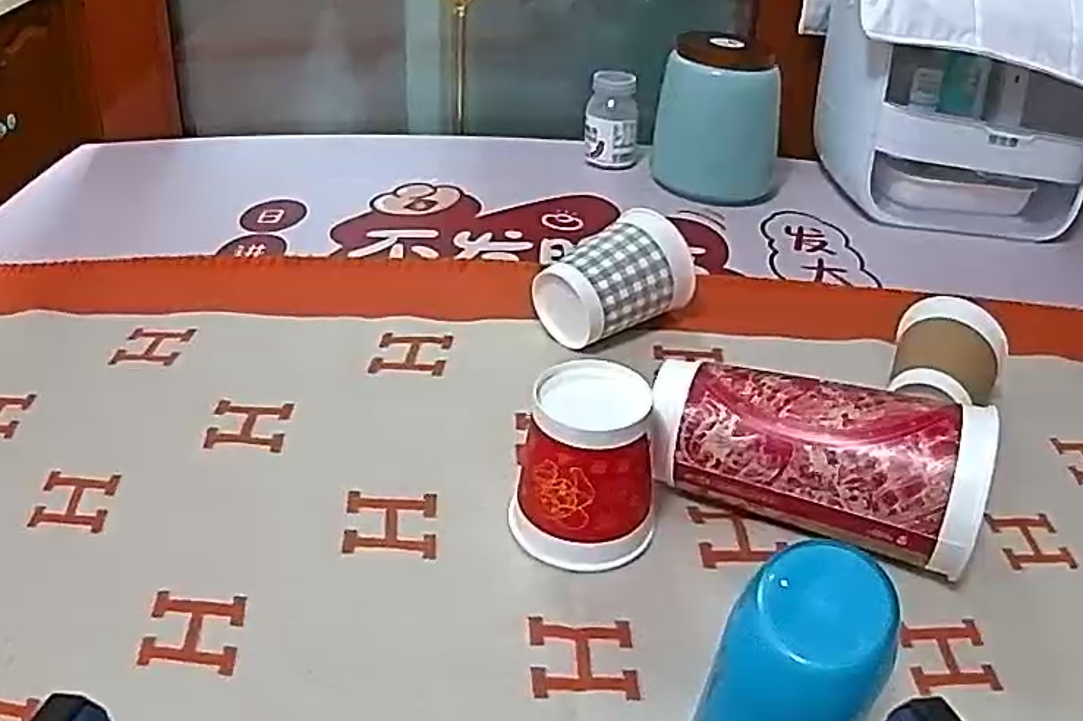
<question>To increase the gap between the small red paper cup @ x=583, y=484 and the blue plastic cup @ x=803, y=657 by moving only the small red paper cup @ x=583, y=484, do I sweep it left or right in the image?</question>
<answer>left</answer>
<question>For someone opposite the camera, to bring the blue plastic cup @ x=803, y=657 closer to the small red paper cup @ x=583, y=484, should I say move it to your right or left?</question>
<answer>right</answer>
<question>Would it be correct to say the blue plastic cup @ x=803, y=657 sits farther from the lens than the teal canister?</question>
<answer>no</answer>
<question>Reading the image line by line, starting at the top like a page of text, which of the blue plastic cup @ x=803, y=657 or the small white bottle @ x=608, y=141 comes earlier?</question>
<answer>the small white bottle</answer>
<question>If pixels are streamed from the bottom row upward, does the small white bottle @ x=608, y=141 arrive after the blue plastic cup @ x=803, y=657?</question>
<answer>yes</answer>
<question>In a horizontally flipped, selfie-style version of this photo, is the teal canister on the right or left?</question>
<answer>left</answer>
